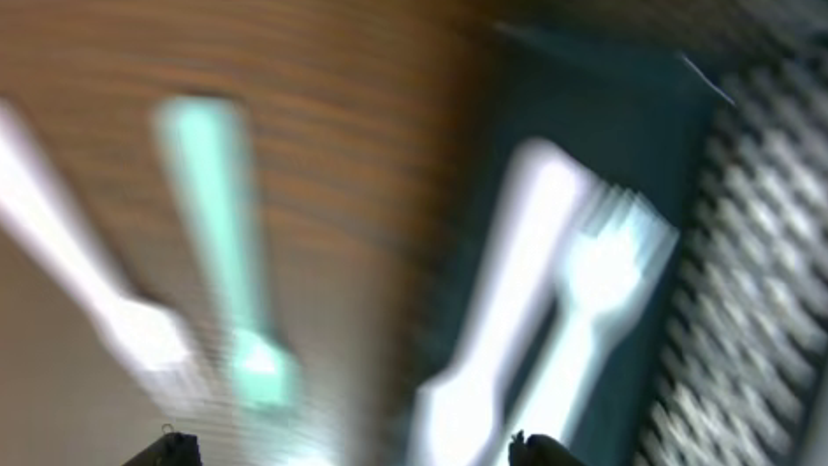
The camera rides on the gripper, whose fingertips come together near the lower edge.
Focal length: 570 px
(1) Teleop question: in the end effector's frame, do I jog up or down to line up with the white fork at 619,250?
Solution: Down.
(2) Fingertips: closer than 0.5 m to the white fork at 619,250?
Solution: Yes.
